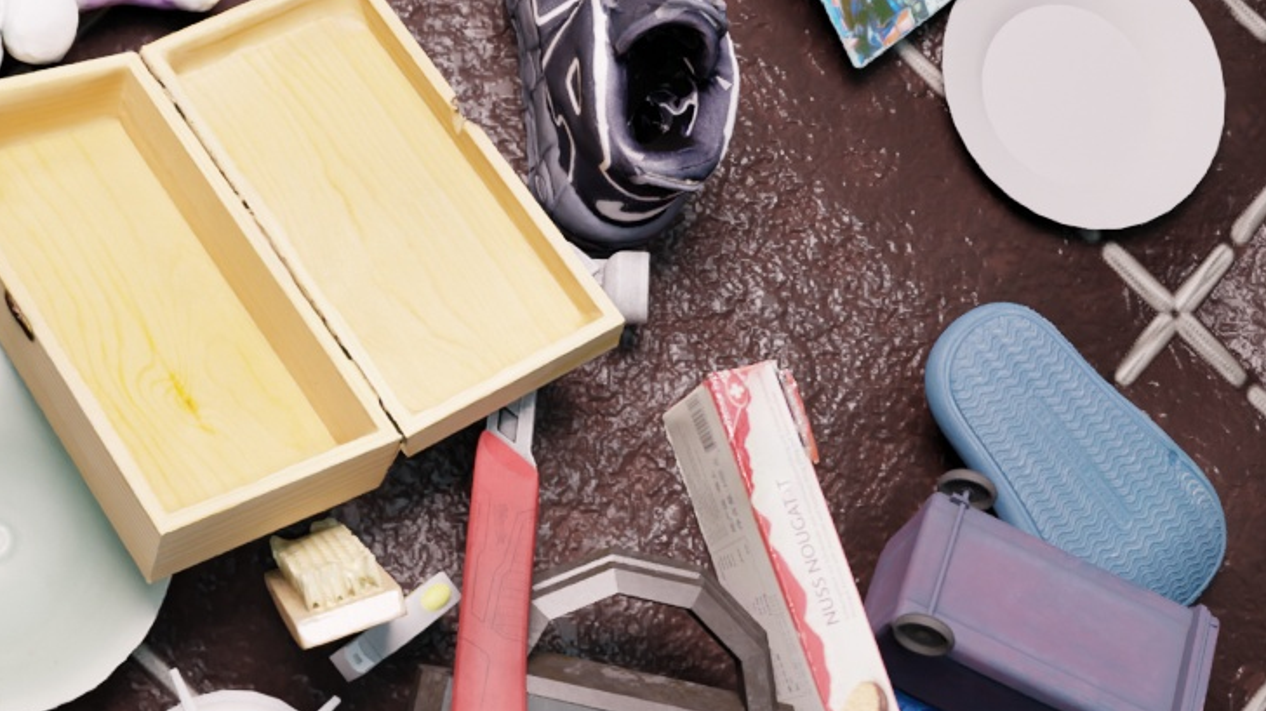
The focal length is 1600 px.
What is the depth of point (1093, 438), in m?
0.82
